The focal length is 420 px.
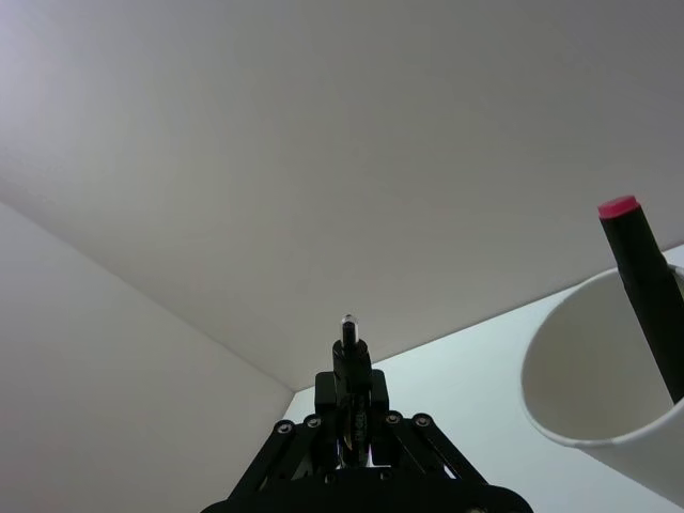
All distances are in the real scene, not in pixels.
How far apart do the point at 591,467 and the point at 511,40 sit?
0.942ft

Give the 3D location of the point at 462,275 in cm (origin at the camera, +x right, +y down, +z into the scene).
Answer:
(13.2, 2.0, 45.2)

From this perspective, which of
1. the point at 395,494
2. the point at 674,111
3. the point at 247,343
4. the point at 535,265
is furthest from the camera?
the point at 247,343

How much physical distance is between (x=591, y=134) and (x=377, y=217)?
0.206 meters

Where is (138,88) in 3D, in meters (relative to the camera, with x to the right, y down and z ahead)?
(-0.209, -0.176, 0.436)

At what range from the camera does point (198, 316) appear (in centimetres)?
84.0

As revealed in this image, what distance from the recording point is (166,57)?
39.1cm

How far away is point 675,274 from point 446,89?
7.83 inches

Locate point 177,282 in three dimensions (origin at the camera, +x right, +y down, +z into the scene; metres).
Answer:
(-0.294, 0.047, 0.766)

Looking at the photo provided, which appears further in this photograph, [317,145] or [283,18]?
[317,145]

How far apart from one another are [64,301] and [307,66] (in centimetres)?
68.7

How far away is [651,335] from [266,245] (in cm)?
44.6

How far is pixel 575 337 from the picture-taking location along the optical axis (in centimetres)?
22.3

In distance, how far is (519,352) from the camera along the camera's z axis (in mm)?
410

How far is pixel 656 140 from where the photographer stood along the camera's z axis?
0.278 meters

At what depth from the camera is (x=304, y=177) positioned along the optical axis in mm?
439

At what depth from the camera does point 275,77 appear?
1.187 ft

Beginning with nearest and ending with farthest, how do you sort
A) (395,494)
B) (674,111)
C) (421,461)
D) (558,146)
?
(395,494), (421,461), (674,111), (558,146)

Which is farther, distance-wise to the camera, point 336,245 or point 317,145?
point 336,245

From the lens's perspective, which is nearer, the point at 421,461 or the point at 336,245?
the point at 421,461

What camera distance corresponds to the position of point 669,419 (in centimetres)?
14.0

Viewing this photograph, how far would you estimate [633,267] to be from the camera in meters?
0.178

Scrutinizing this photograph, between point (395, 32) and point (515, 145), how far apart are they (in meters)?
0.123
